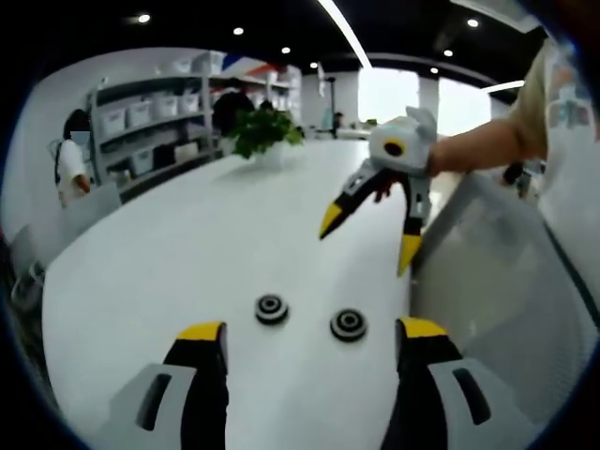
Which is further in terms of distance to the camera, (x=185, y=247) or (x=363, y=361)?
(x=185, y=247)

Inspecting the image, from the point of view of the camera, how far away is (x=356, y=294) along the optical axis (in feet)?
0.895

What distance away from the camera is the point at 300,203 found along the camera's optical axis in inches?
21.31

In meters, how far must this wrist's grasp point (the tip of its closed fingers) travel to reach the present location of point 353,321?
0.124

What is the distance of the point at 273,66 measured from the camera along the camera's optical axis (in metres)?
3.231

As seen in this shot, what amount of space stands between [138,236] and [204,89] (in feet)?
7.642

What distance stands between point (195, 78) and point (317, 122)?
3575mm

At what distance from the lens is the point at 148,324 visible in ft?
0.697

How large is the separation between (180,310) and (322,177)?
25.46 inches

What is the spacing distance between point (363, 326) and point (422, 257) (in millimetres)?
203

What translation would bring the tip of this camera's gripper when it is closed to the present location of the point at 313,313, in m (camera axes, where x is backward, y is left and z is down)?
(-0.135, -0.006, 0.052)

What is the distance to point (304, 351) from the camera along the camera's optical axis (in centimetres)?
20.4

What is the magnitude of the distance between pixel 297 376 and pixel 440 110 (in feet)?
18.840

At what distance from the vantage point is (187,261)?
1.139ft

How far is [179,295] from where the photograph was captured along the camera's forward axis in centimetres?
27.0

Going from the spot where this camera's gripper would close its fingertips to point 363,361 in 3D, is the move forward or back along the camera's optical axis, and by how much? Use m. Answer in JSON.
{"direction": "forward", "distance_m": 0.071}

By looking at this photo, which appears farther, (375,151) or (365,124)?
(365,124)

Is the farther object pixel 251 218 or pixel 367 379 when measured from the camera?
pixel 251 218

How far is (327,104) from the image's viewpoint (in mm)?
4343

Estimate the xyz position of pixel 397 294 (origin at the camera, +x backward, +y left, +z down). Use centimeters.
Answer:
(-26.6, -13.7, 9.6)

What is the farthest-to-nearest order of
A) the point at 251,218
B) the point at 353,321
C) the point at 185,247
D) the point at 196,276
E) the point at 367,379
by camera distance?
the point at 251,218, the point at 185,247, the point at 196,276, the point at 353,321, the point at 367,379

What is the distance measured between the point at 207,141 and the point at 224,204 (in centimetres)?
219.2

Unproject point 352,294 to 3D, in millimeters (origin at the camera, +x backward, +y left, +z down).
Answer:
(-274, -68, 93)

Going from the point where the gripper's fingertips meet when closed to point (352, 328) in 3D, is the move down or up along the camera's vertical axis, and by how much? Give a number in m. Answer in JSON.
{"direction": "down", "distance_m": 0.055}

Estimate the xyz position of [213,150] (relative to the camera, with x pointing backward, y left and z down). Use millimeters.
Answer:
(-2292, 1238, -1066)

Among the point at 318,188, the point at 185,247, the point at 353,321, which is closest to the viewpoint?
the point at 353,321

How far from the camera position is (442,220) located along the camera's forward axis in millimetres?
292
